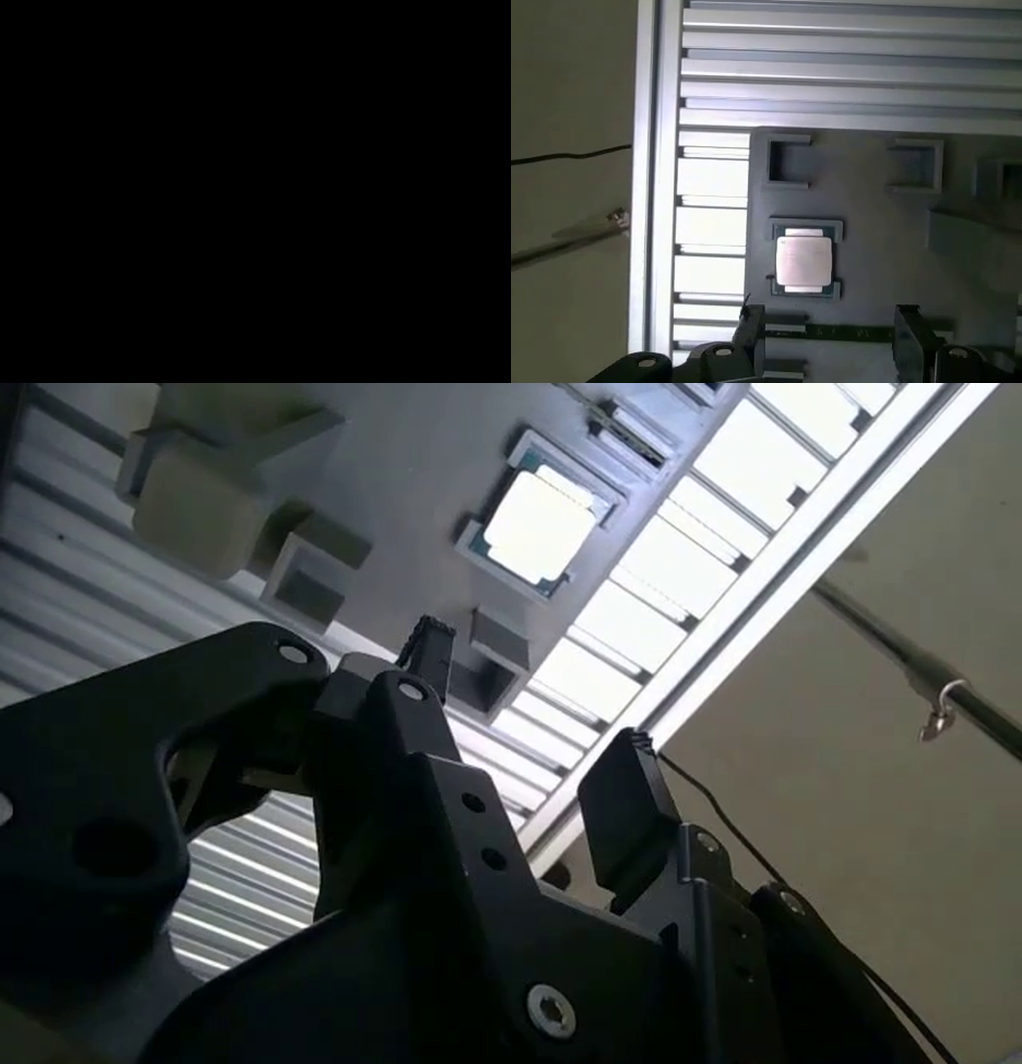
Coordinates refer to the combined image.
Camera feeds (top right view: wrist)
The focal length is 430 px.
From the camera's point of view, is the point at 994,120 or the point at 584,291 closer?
the point at 994,120

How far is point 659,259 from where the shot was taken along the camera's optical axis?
35.8 cm

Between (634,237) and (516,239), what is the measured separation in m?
1.049

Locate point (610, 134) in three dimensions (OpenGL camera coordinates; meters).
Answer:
(-0.421, 0.156, -1.192)

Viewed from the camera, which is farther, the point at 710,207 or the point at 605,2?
the point at 605,2

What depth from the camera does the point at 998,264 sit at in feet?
0.646

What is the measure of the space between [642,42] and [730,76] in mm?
76

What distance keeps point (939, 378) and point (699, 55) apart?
310mm

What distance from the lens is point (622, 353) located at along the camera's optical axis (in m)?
1.210

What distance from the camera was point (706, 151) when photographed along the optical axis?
0.353 m

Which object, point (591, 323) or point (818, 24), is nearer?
point (818, 24)

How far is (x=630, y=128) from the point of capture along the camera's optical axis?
118.9cm

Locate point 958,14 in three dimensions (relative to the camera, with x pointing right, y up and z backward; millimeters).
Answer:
(152, 140, -329)

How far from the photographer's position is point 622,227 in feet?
3.020

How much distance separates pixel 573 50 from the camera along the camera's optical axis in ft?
3.917

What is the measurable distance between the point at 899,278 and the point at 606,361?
1.110m

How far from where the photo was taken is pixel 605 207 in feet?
3.931

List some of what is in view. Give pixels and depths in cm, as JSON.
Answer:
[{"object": "cpu", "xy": [803, 259], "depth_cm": 32.6}]
